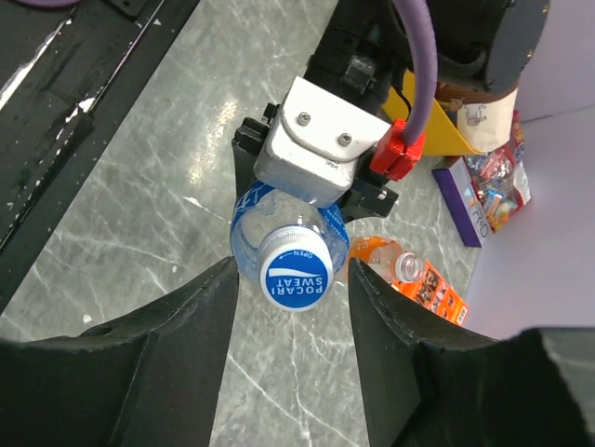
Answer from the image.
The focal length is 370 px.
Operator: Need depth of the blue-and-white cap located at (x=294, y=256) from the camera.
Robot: ~13.9 cm
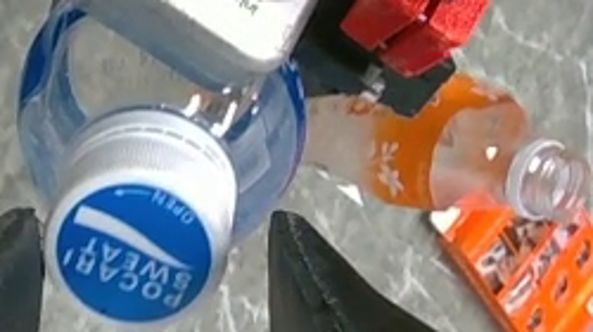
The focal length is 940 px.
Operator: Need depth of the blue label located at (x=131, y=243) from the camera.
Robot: ~14.5 cm
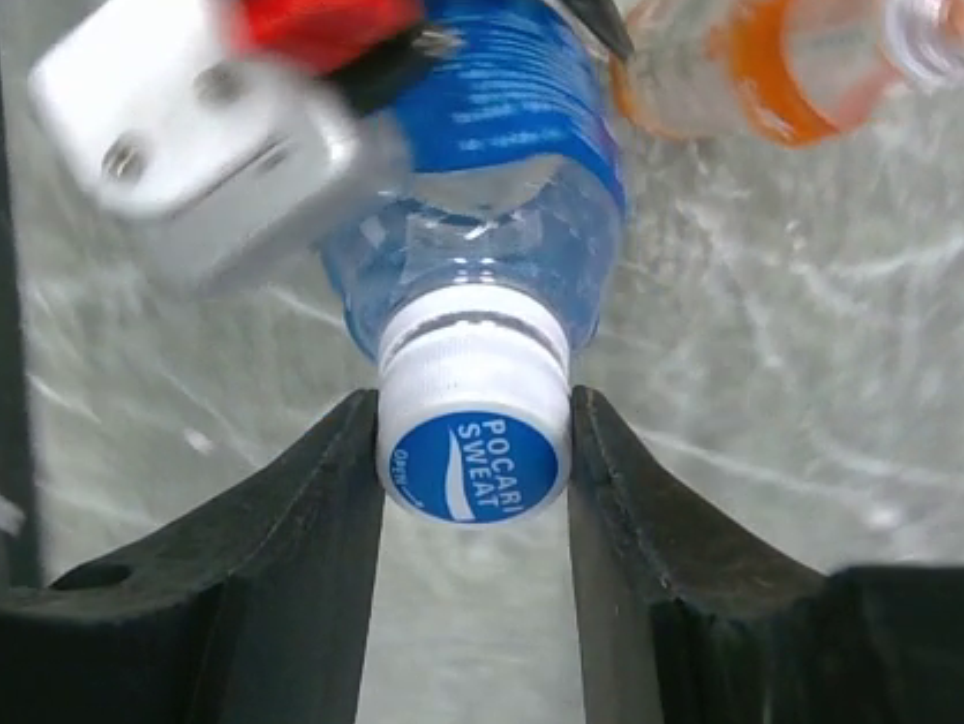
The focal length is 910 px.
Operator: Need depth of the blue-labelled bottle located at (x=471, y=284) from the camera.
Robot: ~14.5 cm
